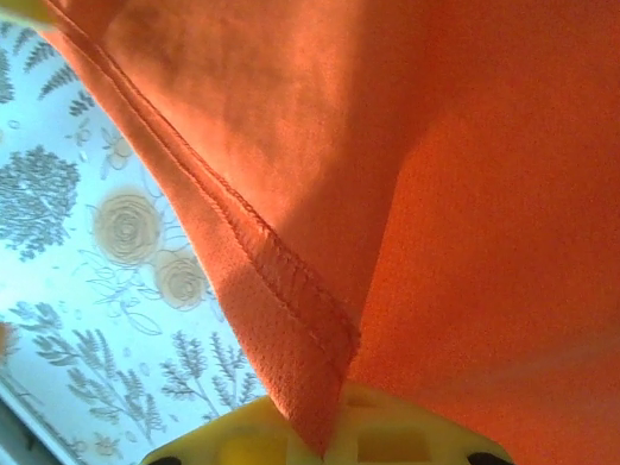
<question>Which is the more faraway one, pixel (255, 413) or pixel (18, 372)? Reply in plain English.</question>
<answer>That would be pixel (18, 372).</answer>
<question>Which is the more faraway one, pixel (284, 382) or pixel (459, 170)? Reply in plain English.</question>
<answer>That would be pixel (459, 170).</answer>
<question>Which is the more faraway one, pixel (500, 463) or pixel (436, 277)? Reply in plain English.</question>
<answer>That would be pixel (436, 277).</answer>
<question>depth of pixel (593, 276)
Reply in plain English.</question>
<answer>About 17.2cm.</answer>
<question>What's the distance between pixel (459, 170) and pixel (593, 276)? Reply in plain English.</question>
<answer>approx 6.4cm</answer>
